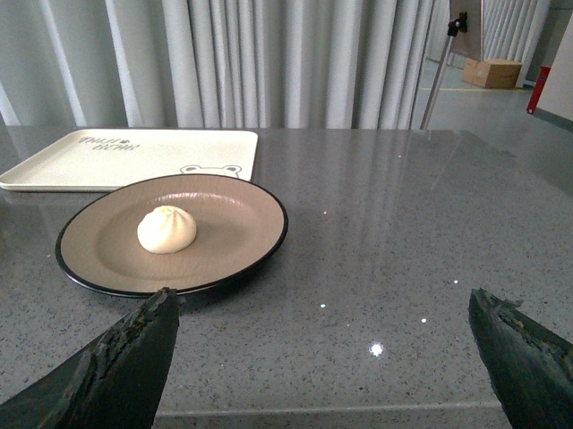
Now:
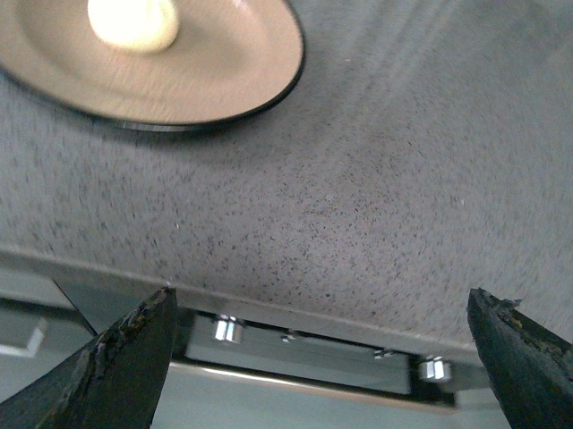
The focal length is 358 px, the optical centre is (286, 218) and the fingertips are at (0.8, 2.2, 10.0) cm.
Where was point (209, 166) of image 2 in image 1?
[237, 315]
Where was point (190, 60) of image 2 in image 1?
[208, 245]
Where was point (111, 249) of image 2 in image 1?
[174, 396]
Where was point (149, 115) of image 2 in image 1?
[186, 285]
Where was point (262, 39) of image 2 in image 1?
[255, 217]
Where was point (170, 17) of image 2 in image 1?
[190, 224]
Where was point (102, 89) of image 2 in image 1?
[152, 280]
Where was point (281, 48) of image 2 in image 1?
[269, 217]
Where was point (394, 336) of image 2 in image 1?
[437, 412]
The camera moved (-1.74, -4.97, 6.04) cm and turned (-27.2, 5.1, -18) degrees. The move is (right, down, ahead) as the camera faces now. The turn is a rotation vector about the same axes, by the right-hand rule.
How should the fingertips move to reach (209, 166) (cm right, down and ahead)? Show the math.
Same point in image 1: (237, 315)
Lens distortion: small
With the camera's turn undone = (237, 315) rotated by (27.2, -5.1, 18) degrees = (203, 119)
Disparity in y = 119 - 166 = -47 px
Pixels from centre = 119 - 218 = -99 px
Depth = (focal length * move down - pixels from centre * move ahead) / disparity = (358 * (-4.97) - (-99) * 6.04) / (-47) = (-1779.26 - (-597.96)) / (-47) = -1181.3 / (-47) = 25.1 cm
Right of the camera = (x - centre x) * depth / focal length = (209 - 286) * 25.1 / 358 = -5.4 cm
Down from the camera = (y - centre y) * depth / focal length = (166 - 218) * 25.1 / 358 = -3.6 cm
Offset = (right, down, depth) - fingertips = (-5.4, -3.6, 25.1) - (0.8, 2.2, 10.0) = (-6.2, -5.8, 15.1) cm
Between the fingers? no
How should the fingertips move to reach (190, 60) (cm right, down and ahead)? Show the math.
Same point in image 1: (208, 245)
Lens distortion: small, but the shift is too small to rely on once the turn is undone
Depth ≈ 27.6 cm
Right of the camera ≈ -7.5 cm
Down from the camera ≈ -12.4 cm
Offset = (right, down, depth) - fingertips = (-7.5, -12.4, 27.6) - (0.8, 2.2, 10.0) = (-8.3, -14.6, 17.6) cm
Between the fingers? no
